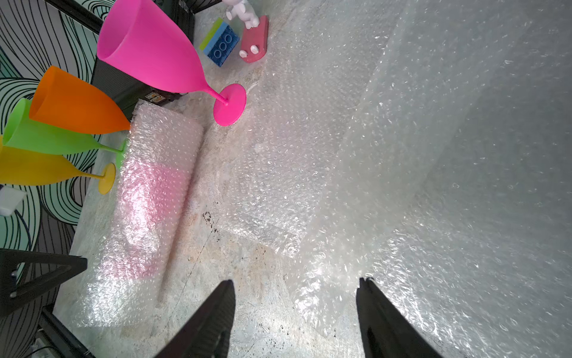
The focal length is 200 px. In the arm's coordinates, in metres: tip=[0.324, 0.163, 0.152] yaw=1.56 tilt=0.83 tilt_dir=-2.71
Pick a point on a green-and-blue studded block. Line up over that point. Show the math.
Green-and-blue studded block: at (220, 41)
Spot straight below the gripper: (345, 261)
Offset right in the picture ≈ -0.198 m
Offset up in the picture ≈ 0.342 m
Picture right, in the arm's axes = (cos(yaw), sin(yaw)) = (cos(1.56), sin(1.56)) = (0.011, 1.000)
Picture up, in the arm's axes = (-sin(yaw), cos(yaw)) = (-1.000, 0.011)
Move = offset right · picture right + offset up · picture up = -0.198 · (0.011, 1.000) + 0.342 · (-1.000, 0.011) = (-0.344, -0.194) m
New position = tip + move = (0.324, 0.163) + (-0.344, -0.194) = (-0.020, -0.031) m
Distance to move = √((-0.344)² + (-0.194)²) = 0.395 m
Lined up already (within 0.02 m)? 0.395 ≥ 0.02, so no
